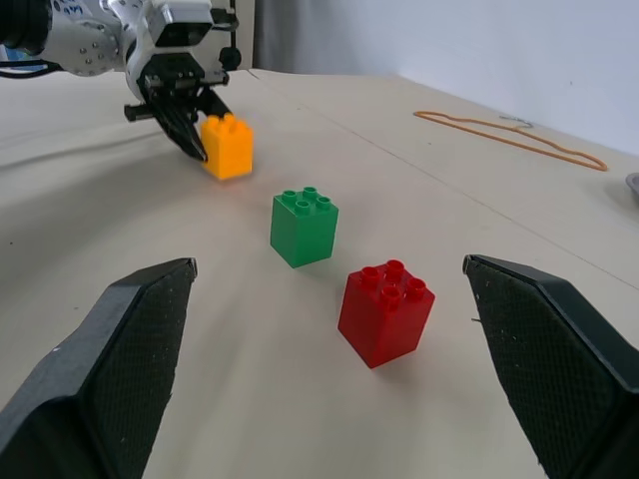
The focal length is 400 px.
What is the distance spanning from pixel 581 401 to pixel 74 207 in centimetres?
32.8

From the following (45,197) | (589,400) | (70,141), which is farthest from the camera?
(70,141)

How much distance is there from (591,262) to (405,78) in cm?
75.8

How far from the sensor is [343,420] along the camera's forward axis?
0.176m

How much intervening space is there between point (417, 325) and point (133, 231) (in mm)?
205

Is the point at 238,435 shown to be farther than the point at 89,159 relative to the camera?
No

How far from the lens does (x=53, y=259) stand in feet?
0.801

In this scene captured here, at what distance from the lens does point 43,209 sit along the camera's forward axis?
28.8 cm

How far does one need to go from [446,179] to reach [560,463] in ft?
1.287

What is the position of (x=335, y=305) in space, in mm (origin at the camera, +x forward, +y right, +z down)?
(242, 14, 41)

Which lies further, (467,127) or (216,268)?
(467,127)

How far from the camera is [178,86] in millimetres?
344

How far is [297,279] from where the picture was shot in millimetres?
259

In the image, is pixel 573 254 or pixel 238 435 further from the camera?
pixel 573 254

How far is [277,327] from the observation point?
221 millimetres

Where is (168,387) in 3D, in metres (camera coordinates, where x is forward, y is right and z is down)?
(0.083, -0.031, 0.031)

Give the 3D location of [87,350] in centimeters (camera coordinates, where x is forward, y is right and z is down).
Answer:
(6.1, -3.5, 1.7)

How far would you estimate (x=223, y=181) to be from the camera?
1.196 ft

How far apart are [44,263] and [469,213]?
0.336m

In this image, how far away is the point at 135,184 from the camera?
34.1 cm

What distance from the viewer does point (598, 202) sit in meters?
0.415

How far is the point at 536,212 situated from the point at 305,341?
11.43 inches

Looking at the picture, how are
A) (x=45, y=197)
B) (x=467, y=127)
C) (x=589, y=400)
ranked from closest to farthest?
(x=589, y=400), (x=45, y=197), (x=467, y=127)
